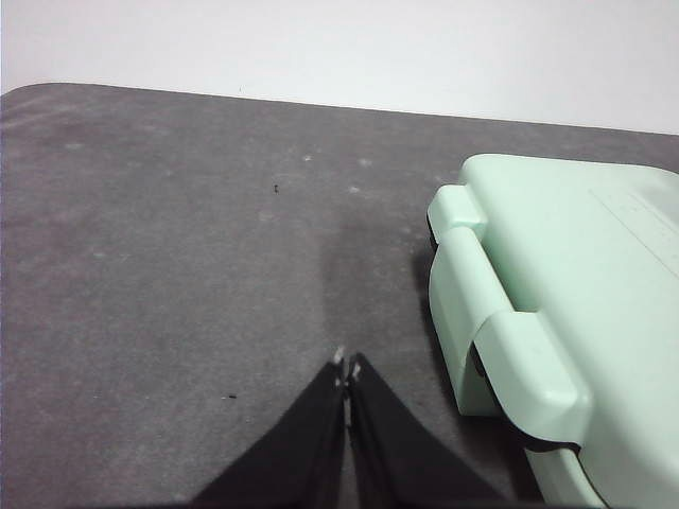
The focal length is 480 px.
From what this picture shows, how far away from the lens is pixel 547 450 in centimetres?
18.3

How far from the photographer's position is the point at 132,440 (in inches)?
8.88

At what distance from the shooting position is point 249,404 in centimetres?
24.9

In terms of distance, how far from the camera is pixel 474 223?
0.277m

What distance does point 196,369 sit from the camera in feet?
0.866

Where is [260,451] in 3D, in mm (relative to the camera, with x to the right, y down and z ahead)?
(-14, 32, 78)

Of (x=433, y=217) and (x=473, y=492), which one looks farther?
(x=433, y=217)

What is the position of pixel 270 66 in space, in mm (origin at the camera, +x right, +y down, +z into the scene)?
(-104, -254, 650)

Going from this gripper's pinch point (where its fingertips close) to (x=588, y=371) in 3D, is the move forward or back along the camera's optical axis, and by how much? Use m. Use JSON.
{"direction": "forward", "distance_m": 0.054}

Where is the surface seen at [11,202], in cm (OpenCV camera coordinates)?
(-26.6, -4.2, 38.3)

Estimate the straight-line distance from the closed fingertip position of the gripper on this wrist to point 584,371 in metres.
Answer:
0.103

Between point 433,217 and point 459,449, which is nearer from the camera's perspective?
point 459,449

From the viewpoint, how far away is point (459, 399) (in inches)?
9.76

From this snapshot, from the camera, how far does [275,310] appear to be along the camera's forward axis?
0.311 meters

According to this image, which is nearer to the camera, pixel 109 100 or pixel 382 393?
pixel 382 393

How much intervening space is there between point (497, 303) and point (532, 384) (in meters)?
0.050

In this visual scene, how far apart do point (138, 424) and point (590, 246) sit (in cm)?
23.9

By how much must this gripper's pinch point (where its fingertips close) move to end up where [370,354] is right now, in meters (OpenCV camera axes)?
(0.013, 0.030, 0.164)

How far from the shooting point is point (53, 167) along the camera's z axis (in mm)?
441

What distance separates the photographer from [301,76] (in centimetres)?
66.1

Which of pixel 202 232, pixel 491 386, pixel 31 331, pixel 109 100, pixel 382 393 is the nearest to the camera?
pixel 382 393

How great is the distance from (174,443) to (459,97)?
0.612 meters

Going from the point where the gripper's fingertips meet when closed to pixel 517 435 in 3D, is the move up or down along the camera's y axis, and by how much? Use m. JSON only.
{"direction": "down", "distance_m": 0.040}

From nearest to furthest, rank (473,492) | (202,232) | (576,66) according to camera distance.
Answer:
1. (473,492)
2. (202,232)
3. (576,66)

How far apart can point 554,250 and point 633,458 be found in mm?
108

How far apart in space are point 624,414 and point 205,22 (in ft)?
2.076

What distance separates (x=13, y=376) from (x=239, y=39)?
0.513 metres
